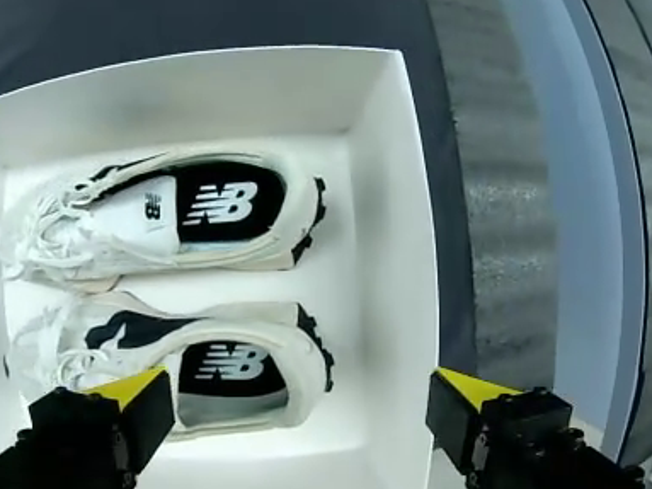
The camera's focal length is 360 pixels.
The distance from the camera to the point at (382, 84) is 208 millimetres.
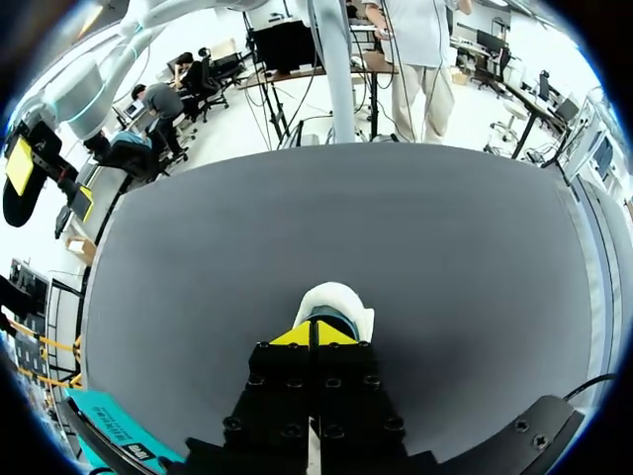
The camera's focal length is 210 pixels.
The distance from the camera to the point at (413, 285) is 264 millimetres.
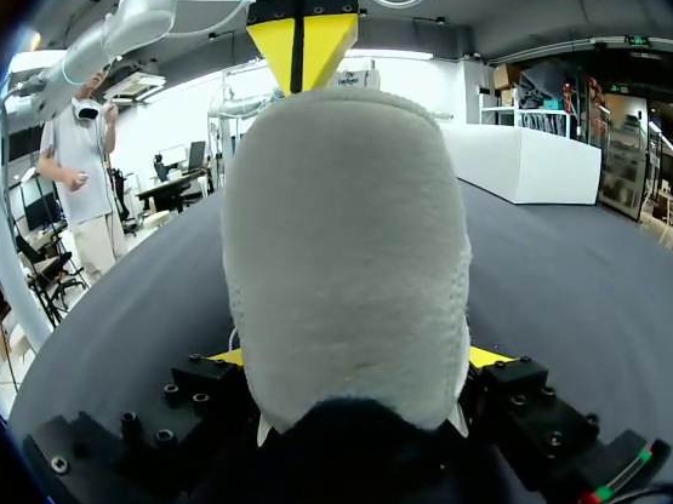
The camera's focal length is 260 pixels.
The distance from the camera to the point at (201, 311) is 181 millimetres.
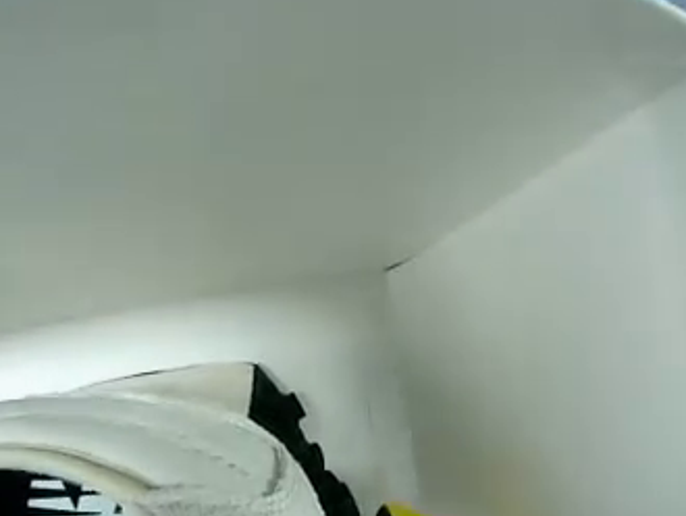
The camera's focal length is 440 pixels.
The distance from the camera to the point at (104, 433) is 70 millimetres.
